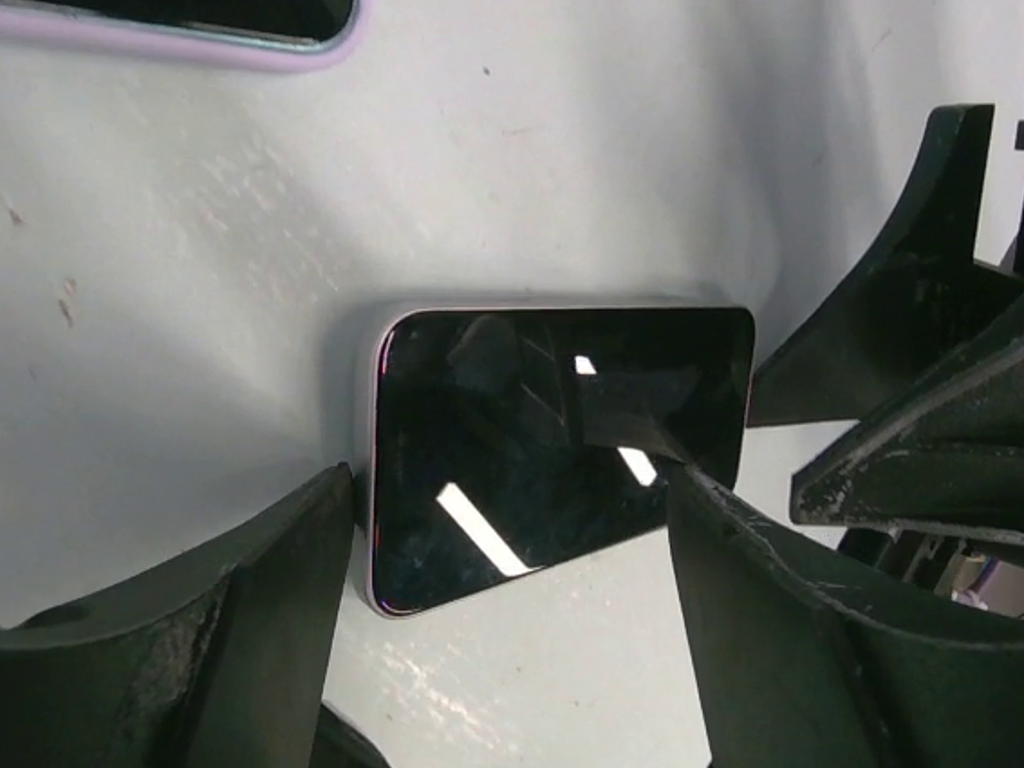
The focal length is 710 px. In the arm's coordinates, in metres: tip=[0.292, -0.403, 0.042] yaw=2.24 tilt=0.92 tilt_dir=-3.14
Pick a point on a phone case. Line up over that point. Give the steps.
Phone case: pixel (74, 29)
Going straight down, the gripper lands at: (465, 453)
Offset right in the image ≈ -0.068 m
Offset up in the image ≈ 0.080 m
Image right, in the arm's axes = (cos(yaw), sin(yaw)) = (cos(2.24), sin(2.24)) = (-0.620, 0.784)
Image up, in the arm's axes = (-sin(yaw), cos(yaw)) = (-0.784, -0.620)
Move = offset right × image right + offset up × image up = -0.068 × (-0.620, 0.784) + 0.080 × (-0.784, -0.620) = (-0.021, -0.103) m
New position = tip + move = (0.292, -0.403) + (-0.021, -0.103) = (0.271, -0.506) m
Distance to move = √((-0.021)² + (-0.103)²) = 0.105 m
Lined up to begin with (within 0.02 m)? 0.105 ≥ 0.02, so no
